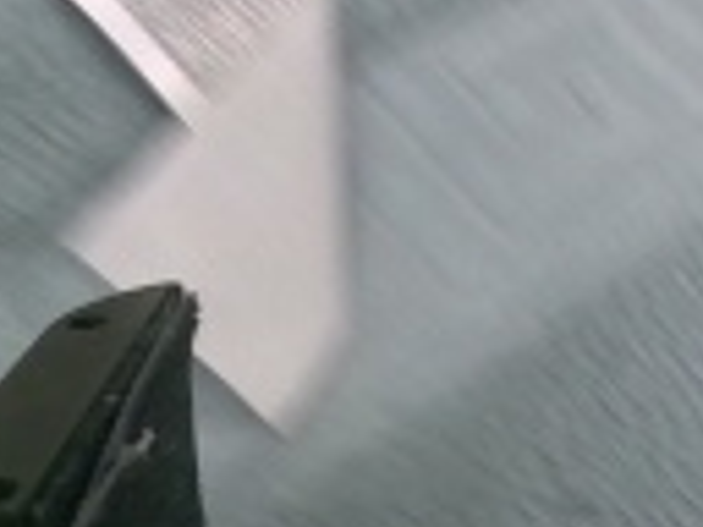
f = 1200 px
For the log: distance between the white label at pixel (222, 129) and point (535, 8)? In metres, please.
0.055
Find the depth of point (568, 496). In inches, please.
5.6
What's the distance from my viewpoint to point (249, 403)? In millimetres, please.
142
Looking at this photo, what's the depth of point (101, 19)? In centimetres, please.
16.9
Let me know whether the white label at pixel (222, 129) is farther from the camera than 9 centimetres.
yes
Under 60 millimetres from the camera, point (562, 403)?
no
